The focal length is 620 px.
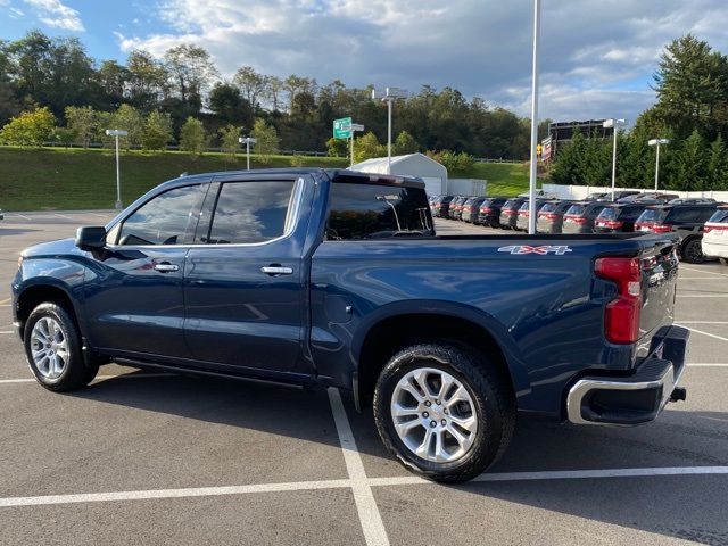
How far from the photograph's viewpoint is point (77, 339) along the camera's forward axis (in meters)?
5.29

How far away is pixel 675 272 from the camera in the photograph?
420 centimetres

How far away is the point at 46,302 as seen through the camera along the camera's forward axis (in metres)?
5.54

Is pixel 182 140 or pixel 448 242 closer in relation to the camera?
pixel 448 242

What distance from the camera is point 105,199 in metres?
54.8

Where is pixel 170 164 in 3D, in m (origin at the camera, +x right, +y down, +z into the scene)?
(-22.74, -12.74, 72.19)

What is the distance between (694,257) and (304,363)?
1602cm

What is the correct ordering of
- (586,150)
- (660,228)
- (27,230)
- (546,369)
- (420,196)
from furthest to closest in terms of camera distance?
(586,150) > (27,230) > (660,228) > (420,196) > (546,369)

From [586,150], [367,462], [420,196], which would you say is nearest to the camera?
[367,462]

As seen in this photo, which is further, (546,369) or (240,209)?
(240,209)

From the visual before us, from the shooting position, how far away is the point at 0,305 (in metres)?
9.88

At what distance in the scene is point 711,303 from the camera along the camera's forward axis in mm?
10797

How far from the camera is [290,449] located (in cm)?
425

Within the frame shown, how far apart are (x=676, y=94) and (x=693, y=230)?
57.3m

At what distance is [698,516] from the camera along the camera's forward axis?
10.9 feet

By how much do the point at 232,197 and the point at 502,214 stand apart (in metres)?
26.3

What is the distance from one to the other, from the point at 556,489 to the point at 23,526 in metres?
2.98

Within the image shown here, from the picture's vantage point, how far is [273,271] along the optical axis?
412cm

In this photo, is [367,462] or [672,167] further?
[672,167]

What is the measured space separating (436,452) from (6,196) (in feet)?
186

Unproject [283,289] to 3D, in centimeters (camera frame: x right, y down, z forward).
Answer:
(-53, 11, 409)

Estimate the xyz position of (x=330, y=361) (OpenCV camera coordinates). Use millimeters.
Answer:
(-219, 576, 4023)

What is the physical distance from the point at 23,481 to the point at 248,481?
53.9 inches
